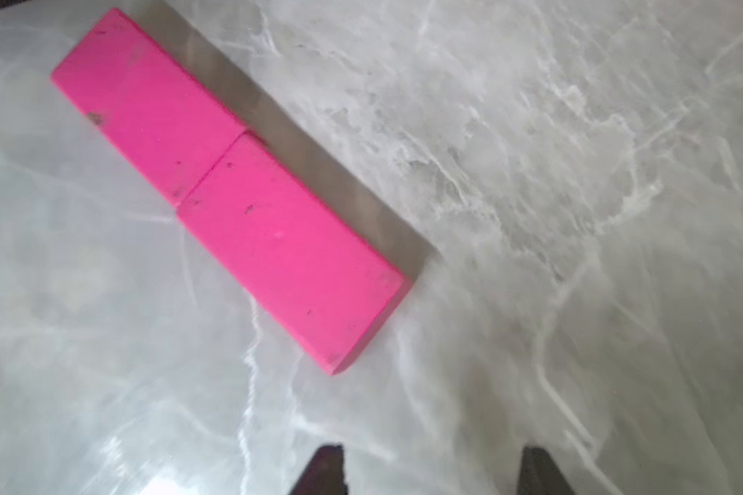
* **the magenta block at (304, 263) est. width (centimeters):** 3
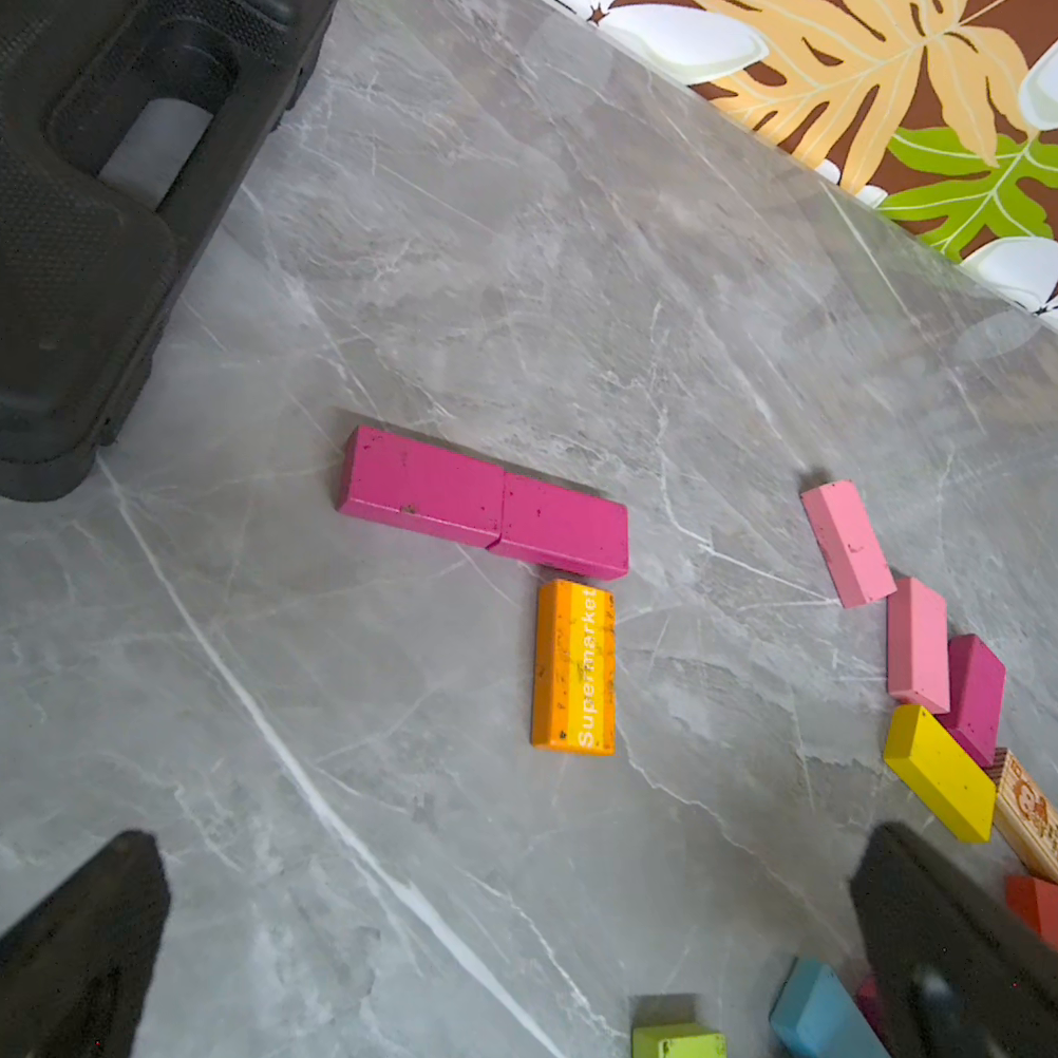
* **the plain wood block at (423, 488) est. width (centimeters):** 3
